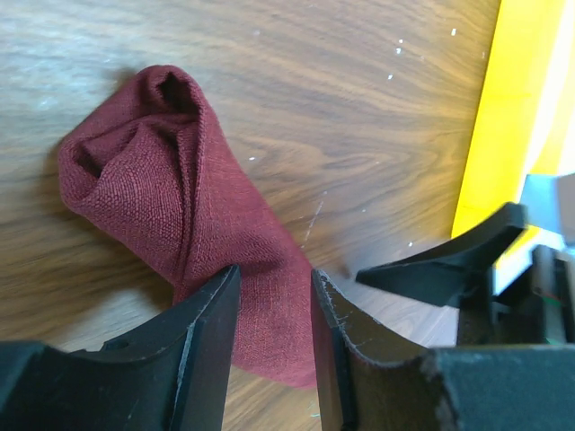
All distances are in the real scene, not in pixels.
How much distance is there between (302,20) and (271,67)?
32 mm

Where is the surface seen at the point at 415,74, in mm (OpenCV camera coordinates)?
(96, -113, 273)

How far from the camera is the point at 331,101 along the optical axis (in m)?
0.210

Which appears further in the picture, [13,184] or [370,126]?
[370,126]

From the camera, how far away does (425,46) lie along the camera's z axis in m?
0.273

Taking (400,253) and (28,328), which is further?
(400,253)

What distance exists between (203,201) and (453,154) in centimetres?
31.9

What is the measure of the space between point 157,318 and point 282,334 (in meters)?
0.099

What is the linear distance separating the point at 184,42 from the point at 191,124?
37mm

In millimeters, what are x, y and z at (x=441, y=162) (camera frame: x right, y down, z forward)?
(149, -57, 350)

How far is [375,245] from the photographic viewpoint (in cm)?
29.3

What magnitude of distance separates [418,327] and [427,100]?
26.8 cm

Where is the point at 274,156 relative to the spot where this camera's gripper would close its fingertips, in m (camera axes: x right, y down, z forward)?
(-0.002, -0.057, 0.039)

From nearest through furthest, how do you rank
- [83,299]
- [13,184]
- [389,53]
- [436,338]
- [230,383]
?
[13,184] < [83,299] < [230,383] < [389,53] < [436,338]

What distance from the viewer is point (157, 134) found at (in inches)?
4.82

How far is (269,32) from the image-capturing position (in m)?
0.165

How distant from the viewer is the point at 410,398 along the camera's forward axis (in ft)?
0.126

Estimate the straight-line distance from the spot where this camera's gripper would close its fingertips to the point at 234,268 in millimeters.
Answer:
18

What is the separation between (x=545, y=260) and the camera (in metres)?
0.182

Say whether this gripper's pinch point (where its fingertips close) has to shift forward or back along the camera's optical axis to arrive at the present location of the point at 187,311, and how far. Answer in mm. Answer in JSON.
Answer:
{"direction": "back", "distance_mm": 53}

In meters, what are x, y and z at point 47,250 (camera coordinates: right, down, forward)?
(-0.086, 0.011, 0.121)

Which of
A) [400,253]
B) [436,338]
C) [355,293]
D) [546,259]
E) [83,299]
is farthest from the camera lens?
[436,338]

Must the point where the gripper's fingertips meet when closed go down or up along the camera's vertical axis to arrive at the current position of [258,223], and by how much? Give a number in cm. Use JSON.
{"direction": "up", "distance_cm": 2.2}

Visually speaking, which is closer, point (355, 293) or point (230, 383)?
point (230, 383)

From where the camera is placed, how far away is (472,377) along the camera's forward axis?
0.104ft

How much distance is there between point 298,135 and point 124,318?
0.127 m

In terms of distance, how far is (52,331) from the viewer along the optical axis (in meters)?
0.129
